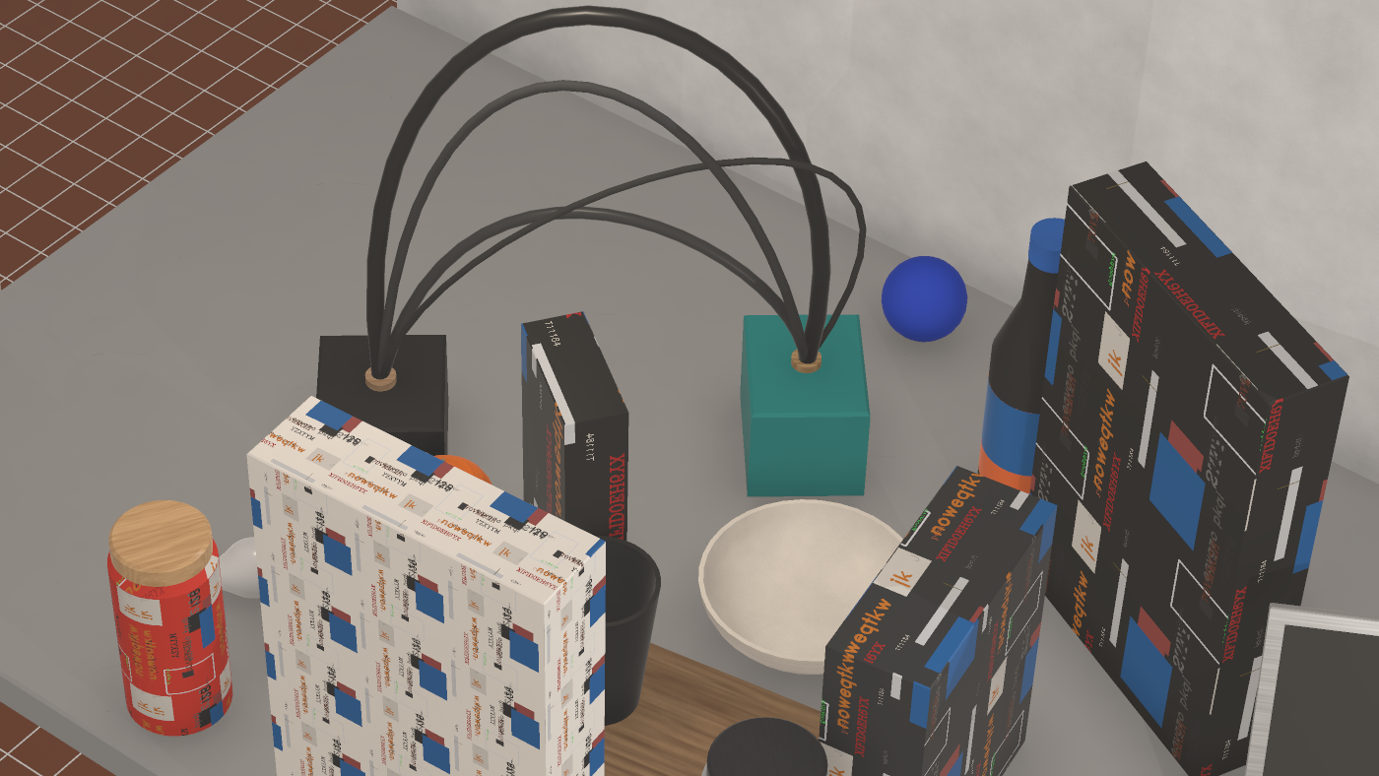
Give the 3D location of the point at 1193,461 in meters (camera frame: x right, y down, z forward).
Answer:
(0.276, 0.040, 1.848)

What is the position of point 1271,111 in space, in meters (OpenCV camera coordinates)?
(0.355, -0.169, 2.059)

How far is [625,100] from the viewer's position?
1907mm

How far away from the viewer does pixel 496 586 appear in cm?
164.2

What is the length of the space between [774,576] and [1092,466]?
225mm

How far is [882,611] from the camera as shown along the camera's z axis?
1.79 m

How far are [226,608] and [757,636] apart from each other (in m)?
0.32

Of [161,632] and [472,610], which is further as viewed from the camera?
[161,632]

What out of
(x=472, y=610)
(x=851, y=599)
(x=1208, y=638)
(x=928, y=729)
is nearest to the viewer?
(x=472, y=610)

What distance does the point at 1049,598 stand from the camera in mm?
2067

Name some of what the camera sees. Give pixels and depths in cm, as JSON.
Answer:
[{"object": "box", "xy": [943, 640], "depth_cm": 177.4}]

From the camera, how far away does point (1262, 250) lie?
212.7 cm

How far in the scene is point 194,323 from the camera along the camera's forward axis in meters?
2.24

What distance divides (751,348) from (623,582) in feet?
0.71

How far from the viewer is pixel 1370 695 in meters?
1.83

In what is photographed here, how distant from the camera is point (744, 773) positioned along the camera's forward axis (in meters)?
1.78

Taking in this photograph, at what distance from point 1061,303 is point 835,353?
0.23m

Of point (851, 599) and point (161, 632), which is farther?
point (851, 599)
